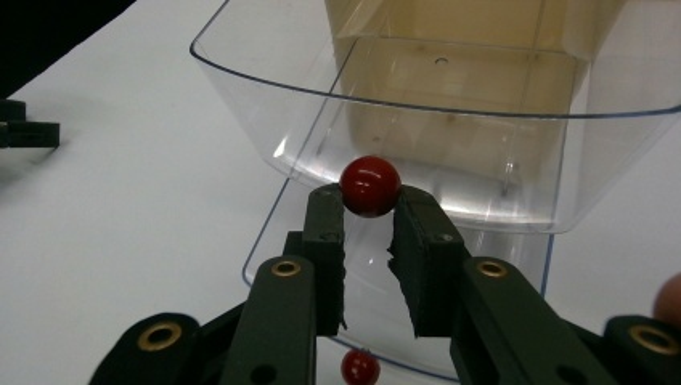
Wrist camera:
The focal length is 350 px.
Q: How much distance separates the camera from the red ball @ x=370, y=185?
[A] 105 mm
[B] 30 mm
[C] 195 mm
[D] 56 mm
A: [A]
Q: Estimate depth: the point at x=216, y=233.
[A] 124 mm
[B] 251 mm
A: [B]
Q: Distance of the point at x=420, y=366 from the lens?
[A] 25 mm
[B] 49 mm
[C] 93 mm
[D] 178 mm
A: [D]
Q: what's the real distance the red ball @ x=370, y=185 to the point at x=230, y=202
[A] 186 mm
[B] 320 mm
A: [A]
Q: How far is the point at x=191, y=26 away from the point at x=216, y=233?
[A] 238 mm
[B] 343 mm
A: [B]
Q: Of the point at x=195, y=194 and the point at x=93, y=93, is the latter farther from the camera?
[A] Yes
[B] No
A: [A]
